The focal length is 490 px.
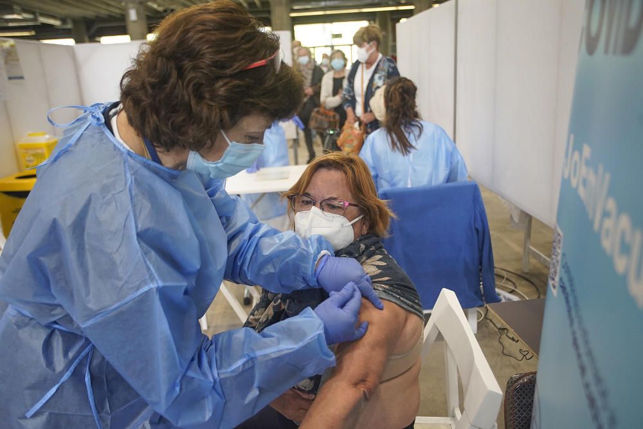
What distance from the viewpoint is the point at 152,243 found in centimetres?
90

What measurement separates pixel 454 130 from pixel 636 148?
3656 millimetres

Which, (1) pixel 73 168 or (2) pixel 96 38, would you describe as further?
(2) pixel 96 38

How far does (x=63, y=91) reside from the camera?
5.04 meters

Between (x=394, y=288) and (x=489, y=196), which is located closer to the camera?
(x=394, y=288)

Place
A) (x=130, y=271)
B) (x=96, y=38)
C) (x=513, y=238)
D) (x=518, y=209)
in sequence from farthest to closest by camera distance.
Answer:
(x=96, y=38)
(x=513, y=238)
(x=518, y=209)
(x=130, y=271)

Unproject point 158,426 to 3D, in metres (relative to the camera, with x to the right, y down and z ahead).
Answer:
(-0.32, 0.42, 0.98)

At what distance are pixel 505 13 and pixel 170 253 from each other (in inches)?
101

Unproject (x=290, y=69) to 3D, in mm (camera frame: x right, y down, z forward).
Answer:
(-65, -303, 1027)

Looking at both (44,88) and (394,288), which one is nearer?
(394,288)

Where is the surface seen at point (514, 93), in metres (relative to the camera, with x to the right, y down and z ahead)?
(1.06, -0.67, 2.72)

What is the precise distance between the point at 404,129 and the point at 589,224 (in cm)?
220

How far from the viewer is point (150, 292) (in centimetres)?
84

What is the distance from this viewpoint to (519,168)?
2.73m

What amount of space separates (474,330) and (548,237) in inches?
65.4

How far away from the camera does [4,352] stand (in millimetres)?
951

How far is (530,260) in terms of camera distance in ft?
11.9

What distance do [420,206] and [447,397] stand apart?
102cm

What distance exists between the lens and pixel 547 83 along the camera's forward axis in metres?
2.32

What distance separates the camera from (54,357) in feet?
3.04

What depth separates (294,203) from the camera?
1553 millimetres

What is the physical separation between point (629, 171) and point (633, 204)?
4 cm

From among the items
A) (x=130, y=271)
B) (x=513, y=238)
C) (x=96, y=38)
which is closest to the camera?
(x=130, y=271)
